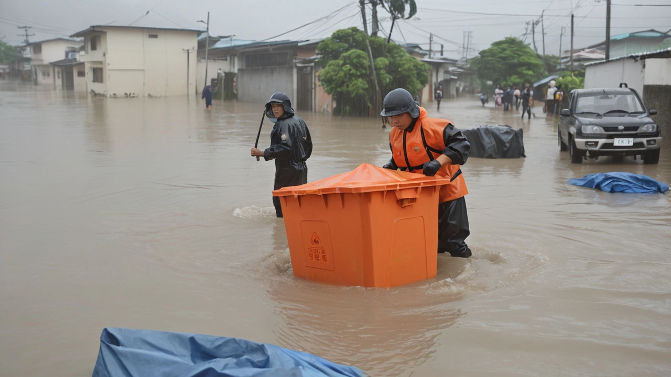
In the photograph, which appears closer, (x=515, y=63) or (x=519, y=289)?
(x=519, y=289)

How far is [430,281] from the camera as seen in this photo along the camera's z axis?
15.7 feet

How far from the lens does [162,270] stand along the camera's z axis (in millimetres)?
5316

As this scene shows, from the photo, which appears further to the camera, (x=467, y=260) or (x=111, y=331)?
(x=467, y=260)

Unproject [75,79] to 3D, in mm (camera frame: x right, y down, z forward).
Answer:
(-25162, -10537, 59688)

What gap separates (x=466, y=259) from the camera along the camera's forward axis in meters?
5.39

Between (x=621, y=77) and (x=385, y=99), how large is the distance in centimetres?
1903

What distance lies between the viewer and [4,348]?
3.67 meters

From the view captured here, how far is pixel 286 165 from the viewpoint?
687 cm

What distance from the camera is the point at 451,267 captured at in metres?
5.18

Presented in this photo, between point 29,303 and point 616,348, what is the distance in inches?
156

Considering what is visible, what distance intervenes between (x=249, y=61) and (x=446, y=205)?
1550 inches

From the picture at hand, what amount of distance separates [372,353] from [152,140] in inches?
552

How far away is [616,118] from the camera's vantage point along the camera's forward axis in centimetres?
1177

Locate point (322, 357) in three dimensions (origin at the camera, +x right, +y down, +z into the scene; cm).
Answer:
(-7, 98, 357)

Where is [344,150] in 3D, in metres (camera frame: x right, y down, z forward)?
(0.21, -0.95, 15.13)

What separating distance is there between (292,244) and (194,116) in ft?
75.9

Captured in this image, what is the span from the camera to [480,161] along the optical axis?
1288 centimetres

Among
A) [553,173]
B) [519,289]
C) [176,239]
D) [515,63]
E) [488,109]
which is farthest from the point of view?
[515,63]

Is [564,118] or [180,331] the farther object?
[564,118]

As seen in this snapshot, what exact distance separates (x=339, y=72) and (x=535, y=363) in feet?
78.9

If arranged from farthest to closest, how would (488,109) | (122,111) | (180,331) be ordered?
(488,109) > (122,111) > (180,331)

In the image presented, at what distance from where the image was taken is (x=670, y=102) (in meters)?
16.3
